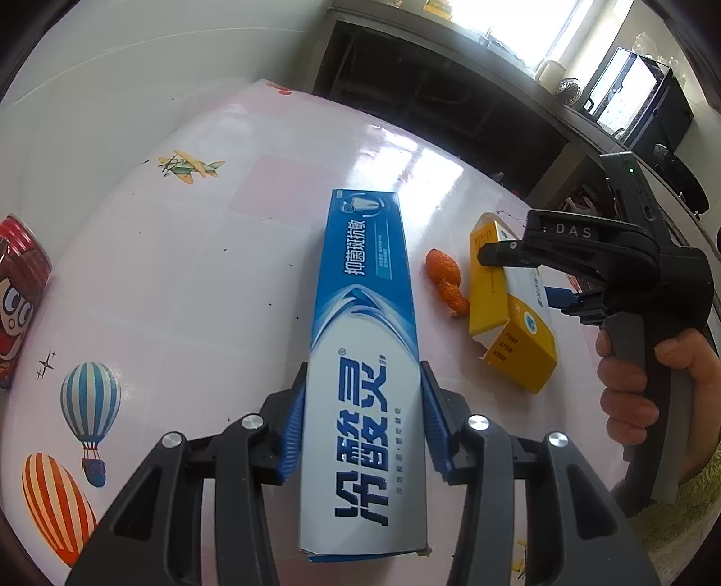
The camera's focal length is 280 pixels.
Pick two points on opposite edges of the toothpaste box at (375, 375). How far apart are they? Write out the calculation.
Real size ≈ 4.6 cm
Opposite edges: (308, 375), (419, 375)
Apparent size = 419 − 308 = 111 px
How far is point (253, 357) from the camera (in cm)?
12.8
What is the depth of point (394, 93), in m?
1.018
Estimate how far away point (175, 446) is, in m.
0.063
